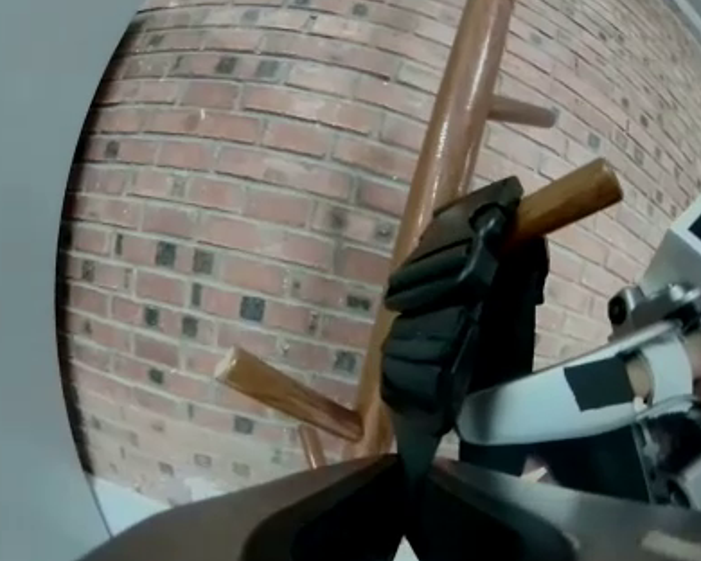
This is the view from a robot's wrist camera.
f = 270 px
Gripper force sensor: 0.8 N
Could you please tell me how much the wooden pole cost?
I'm sorry, but I can't tell its price from a photo.
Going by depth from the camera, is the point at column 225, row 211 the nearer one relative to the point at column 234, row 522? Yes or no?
no
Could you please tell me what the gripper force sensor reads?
It reads 0.8 N.
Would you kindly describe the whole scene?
A brown wooden pole with several pegs sticking out leans at an angle in the view, with a black robotic-looking hand at one of its pegs. A reddish brick wall with some darker bricks is behind it. Dark gripper parts show at the bottom edge, and white and black mechanical parts are on the right.
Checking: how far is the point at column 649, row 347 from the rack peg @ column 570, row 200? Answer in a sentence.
From the point at column 649, row 347 to the rack peg @ column 570, row 200 it is 6.7 centimeters.
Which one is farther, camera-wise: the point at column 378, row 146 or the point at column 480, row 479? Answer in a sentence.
Comparing how far the point at column 378, row 146 and the point at column 480, row 479 are from the camera, the farther is the point at column 378, row 146.
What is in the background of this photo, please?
There is a brick wall in the background.
